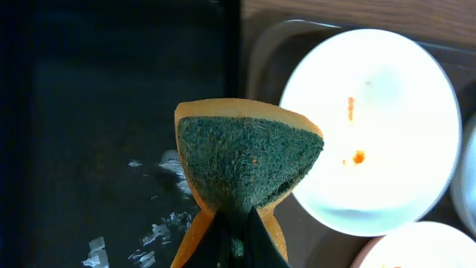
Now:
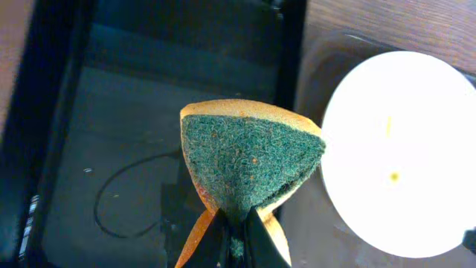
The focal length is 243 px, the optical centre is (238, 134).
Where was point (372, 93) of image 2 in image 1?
[329, 78]
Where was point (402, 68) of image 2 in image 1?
[358, 48]
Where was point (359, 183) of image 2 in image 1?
[324, 172]
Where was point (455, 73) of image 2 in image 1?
[415, 46]
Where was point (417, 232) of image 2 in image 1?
[384, 210]
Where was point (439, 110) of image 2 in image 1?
[401, 85]
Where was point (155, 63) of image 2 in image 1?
[93, 82]
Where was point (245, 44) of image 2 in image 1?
[187, 45]
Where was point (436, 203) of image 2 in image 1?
[402, 179]
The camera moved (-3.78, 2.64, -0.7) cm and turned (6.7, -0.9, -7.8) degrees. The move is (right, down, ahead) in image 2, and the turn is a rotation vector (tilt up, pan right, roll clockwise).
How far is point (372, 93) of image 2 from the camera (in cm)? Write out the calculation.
Same point in image 1: (329, 78)
Lens distortion: small
Without the rotation = (329, 78) rotated by (-6.7, 0.9, 7.8) degrees = (337, 120)
Parallax in x = 337 - 372 = -35 px
Pixels from centre = 337 - 238 = 99 px
Depth = (focal length * move right - pixels from centre * move ahead) / parallax = (243 * (-3.78) - 99 * (-0.7)) / (-35) = (-918.54 - (-69.3)) / (-35) = -849.24 / (-35) = 24.3 cm
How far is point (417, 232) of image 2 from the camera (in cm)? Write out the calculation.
Same point in image 1: (384, 210)
Lens distortion: small
Without the rotation = (384, 210) rotated by (-6.7, 0.9, 7.8) degrees = (382, 264)
Parallax in x = 382 - 417 = -35 px
Pixels from centre = 382 - 238 = 144 px
Depth = (focal length * move right - pixels from centre * move ahead) / parallax = (243 * (-3.78) - 144 * (-0.7)) / (-35) = (-918.54 - (-100.8)) / (-35) = -817.74 / (-35) = 23.4 cm
